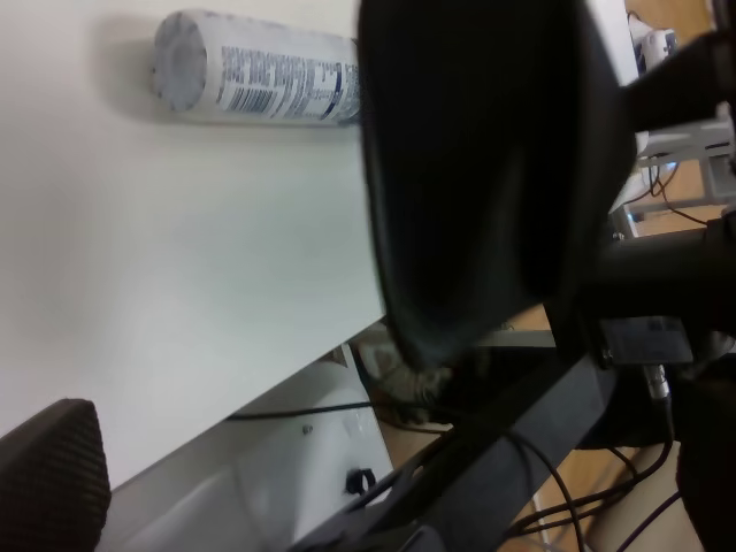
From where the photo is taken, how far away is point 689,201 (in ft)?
4.74

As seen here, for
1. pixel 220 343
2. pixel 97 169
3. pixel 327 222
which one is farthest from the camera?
pixel 327 222

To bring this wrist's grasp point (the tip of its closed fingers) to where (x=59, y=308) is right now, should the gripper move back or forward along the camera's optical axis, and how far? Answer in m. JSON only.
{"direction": "forward", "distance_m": 0.180}

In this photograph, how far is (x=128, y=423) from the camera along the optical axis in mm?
321

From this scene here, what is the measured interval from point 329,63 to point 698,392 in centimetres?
27.9

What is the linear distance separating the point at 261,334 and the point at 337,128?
0.444ft

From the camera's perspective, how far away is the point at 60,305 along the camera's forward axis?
0.986ft

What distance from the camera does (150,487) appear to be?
49.8 centimetres

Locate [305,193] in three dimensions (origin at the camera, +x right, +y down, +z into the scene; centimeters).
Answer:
(-3.8, -4.8, 40.5)

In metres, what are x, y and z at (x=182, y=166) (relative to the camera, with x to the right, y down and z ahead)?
(-0.093, -0.055, 0.346)

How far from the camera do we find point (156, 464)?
0.33 metres

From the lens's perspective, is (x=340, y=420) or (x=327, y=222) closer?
(x=327, y=222)

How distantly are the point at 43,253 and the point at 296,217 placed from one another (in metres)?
0.14

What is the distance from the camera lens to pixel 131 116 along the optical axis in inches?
12.87

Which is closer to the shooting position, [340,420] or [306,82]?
[306,82]

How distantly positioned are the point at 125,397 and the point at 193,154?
0.400 ft

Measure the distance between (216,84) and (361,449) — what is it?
16.81 inches

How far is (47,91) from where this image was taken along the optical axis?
29.9 centimetres

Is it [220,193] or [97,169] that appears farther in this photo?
[220,193]

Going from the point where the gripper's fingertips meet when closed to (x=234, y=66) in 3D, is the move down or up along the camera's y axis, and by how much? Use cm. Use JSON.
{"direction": "up", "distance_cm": 12.1}

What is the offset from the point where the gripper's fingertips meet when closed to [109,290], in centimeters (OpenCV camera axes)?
(-12.1, -2.2, 19.6)

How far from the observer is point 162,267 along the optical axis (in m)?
0.34

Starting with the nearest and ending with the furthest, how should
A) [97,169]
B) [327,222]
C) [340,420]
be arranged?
[97,169] < [327,222] < [340,420]

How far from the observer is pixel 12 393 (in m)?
0.28

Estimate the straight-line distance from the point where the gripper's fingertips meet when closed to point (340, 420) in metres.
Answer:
0.53

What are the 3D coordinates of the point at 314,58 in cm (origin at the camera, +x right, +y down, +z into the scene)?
(-2.8, -10.8, 34.5)

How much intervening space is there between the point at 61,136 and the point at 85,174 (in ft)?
0.06
